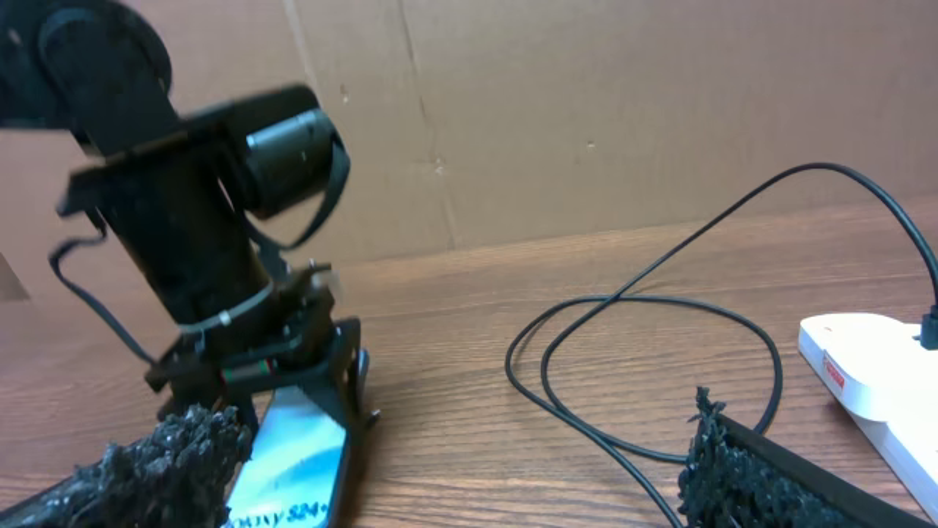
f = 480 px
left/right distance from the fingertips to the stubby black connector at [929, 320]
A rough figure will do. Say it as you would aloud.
Right two hundred sixty-three millimetres
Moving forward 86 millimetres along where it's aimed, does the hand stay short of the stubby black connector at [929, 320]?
Yes
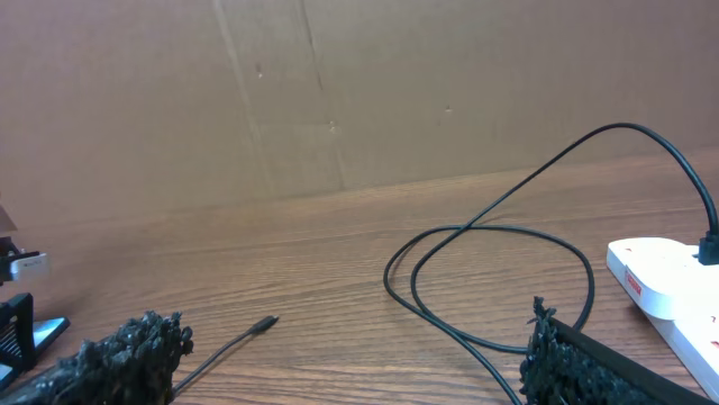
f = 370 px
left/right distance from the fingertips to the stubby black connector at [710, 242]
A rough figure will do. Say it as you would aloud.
Right two hundred sixty millimetres
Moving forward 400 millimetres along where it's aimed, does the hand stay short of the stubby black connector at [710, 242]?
No
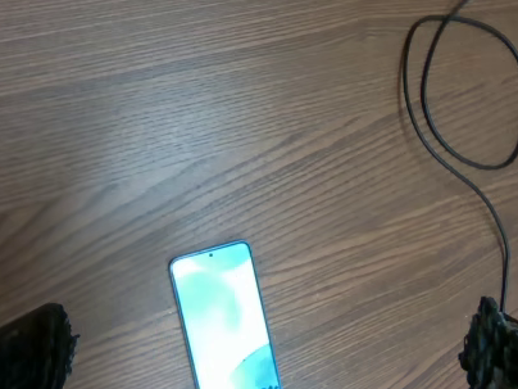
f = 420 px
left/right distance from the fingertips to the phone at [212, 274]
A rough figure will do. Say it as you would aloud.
Left fifty-eight millimetres
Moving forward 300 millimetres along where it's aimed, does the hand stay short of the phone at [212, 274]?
No
